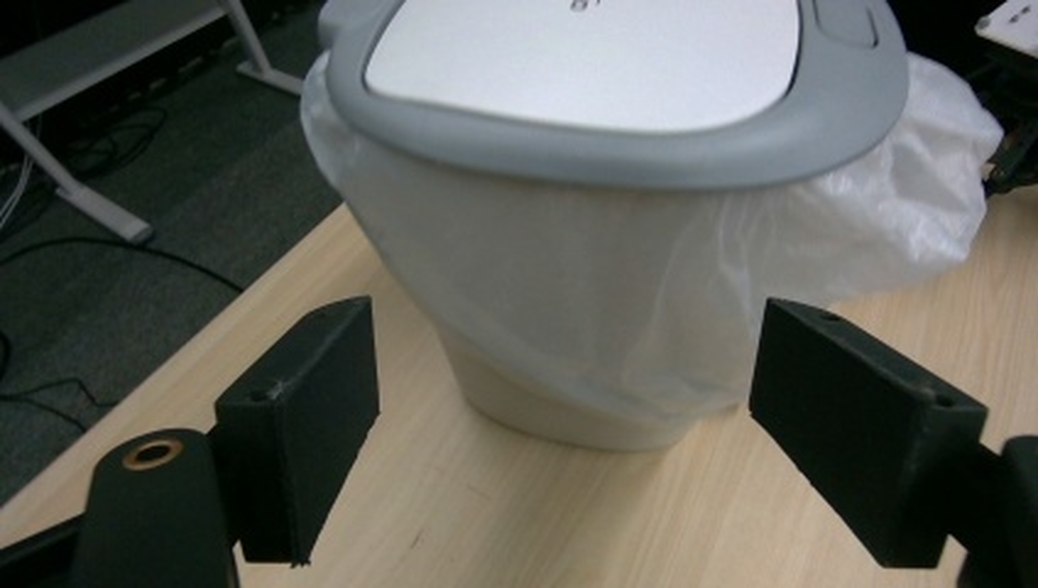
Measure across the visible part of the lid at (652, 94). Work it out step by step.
Actual size: about 19.0 cm
Endpoints: (331, 94), (907, 94)
Apparent size = 907 - 331 = 576 px
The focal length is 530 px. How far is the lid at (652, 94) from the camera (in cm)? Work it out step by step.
Depth = focal length * actual size / apparent size = 530 * 19.0 / 576 = 17.5 cm
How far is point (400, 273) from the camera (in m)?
0.227
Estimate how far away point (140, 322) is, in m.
1.301
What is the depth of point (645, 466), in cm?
34.7
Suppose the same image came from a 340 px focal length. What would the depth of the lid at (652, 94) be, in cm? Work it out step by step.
Depth = focal length * actual size / apparent size = 340 * 19.0 / 576 = 11.2 cm
